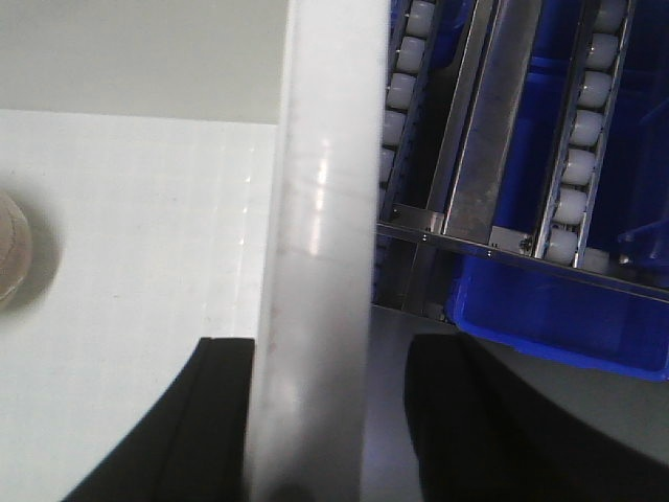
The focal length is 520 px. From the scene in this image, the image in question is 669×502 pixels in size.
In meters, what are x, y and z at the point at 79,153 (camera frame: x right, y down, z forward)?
(-0.156, -0.050, 0.319)

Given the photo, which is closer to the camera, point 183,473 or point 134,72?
point 183,473

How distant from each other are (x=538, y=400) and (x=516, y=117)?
1.268 ft

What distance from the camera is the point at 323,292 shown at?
83 mm

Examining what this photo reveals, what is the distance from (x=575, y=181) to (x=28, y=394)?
0.426m

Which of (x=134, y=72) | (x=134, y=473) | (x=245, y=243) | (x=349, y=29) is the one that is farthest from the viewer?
(x=245, y=243)

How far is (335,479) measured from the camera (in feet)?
0.244

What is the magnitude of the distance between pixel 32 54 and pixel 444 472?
0.277 m

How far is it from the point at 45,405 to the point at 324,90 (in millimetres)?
290

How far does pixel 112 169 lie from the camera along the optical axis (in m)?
0.315

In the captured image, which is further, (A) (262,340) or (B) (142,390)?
(B) (142,390)

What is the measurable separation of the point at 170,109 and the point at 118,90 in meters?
0.029

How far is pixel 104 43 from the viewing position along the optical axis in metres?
0.244

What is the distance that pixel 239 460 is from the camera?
0.077 metres

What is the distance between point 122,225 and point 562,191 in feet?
1.135

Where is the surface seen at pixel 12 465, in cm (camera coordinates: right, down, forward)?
(-18.0, 12.9, 29.1)

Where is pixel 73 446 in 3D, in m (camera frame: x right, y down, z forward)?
(-0.146, 0.118, 0.292)

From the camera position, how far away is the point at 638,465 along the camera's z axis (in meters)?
0.067

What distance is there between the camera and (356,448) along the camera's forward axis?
0.249 ft

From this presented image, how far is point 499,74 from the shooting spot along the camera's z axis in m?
0.443

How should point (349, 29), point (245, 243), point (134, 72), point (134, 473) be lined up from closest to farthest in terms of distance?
point (134, 473) < point (349, 29) < point (134, 72) < point (245, 243)

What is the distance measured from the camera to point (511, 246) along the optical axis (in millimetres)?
425

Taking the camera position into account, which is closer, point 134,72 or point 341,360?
point 341,360
